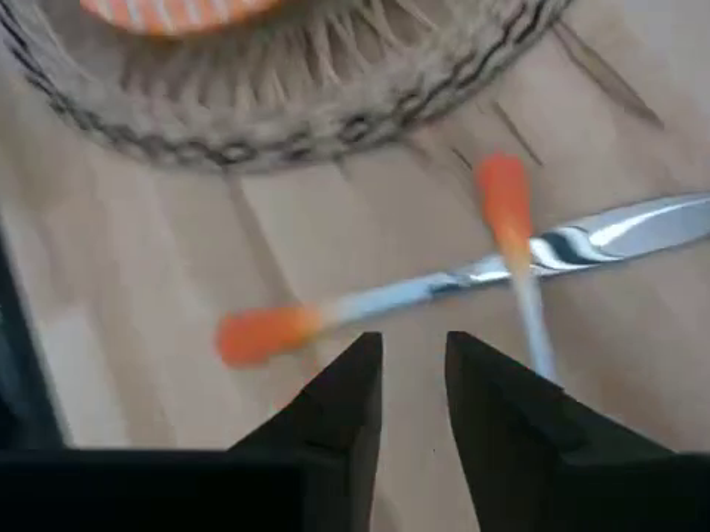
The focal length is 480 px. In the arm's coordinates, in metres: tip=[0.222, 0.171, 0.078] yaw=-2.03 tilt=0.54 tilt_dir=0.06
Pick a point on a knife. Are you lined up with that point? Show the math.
Knife: at (661, 223)
Going straight down, the gripper lands at: (454, 336)
Gap right in the picture: about 0.072 m
Gap up in the picture: about 0.041 m
Picture right, in the arm's axes = (cos(yaw), sin(yaw)) = (cos(-2.03), sin(-2.03)) = (-0.443, -0.896)
Picture up, in the arm's axes = (-sin(yaw), cos(yaw)) = (0.896, -0.443)
Move = gap right * picture right + gap up * picture up = 0.072 * (-0.443, -0.896) + 0.041 * (0.896, -0.443) = (0.005, -0.083) m
Target = tip + move = (0.222, 0.171) + (0.005, -0.083) = (0.227, 0.088) m
Length of the move = sqrt(0.005^2 + (-0.083)^2) = 0.083 m
Lined up (within 0.02 m)? 0.083 >= 0.02, so no
